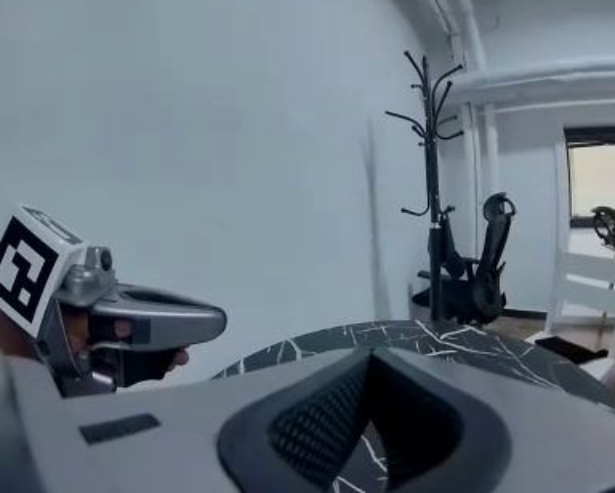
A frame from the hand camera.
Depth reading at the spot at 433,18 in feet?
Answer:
About 5.4 feet.
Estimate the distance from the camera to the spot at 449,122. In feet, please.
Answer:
About 5.9 feet.
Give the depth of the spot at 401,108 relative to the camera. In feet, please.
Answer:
About 4.6 feet.
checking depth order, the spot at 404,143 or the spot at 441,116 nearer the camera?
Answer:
The spot at 404,143.
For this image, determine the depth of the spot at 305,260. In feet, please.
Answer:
About 2.9 feet.
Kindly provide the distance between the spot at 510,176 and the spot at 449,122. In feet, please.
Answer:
About 2.5 feet.
